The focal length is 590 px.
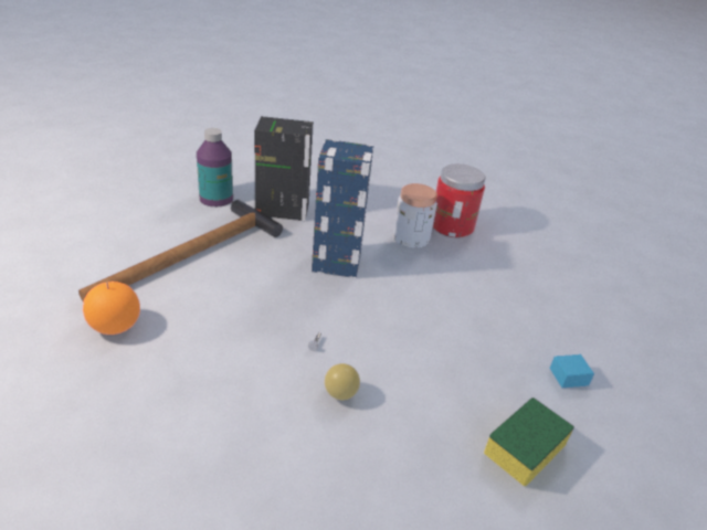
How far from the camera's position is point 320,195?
0.873 metres

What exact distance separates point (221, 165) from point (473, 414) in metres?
0.612

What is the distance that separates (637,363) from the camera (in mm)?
851

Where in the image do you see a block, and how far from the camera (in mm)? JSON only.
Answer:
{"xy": [571, 371], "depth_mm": 789}

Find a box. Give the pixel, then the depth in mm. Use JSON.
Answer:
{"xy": [283, 167], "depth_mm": 1018}

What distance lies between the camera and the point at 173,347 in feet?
2.605

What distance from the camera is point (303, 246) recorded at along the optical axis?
101.4 centimetres

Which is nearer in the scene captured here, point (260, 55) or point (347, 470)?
point (347, 470)

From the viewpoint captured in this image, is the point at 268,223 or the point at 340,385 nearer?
the point at 340,385

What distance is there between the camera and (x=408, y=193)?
3.258ft

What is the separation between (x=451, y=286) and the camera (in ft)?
3.150

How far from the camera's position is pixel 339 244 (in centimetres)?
91.9

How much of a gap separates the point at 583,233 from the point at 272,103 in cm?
84.4

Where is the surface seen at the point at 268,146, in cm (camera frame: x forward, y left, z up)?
(99.6, 14.3, 20.1)

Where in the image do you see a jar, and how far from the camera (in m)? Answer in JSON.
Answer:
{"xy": [458, 200], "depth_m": 1.029}

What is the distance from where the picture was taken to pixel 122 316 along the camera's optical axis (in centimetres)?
77.1

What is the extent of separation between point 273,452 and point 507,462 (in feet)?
0.878

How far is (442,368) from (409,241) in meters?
0.285

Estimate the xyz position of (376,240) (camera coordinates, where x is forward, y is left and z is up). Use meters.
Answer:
(1.051, -0.040, 0.044)
